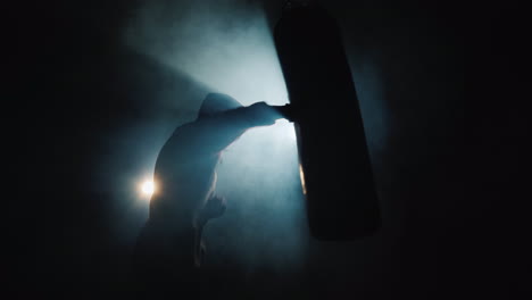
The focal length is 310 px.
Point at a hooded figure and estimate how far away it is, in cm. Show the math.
Location: (189, 191)
Edges: (148, 296), (230, 98)
Size in pixels = √((230 - 148)² + (296 - 98)²) = 214 px
Real size ≈ 108.0 cm
Depth = focal length · real size / size in pixels = 310 · 108.0 / 214 = 156.4 cm
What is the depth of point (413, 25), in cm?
195.3
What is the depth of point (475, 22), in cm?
175.9
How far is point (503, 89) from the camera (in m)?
1.66
